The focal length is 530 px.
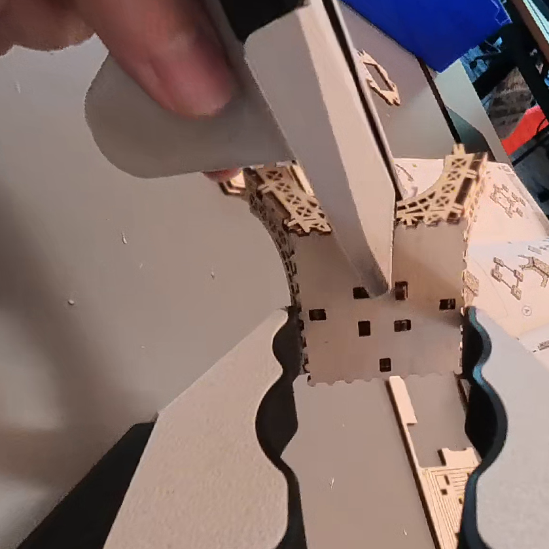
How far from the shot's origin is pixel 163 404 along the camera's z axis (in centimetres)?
20.2

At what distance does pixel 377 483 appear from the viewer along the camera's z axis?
0.239m

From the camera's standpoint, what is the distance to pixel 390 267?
0.133m

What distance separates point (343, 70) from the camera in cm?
11.5

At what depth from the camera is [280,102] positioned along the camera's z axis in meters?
0.113
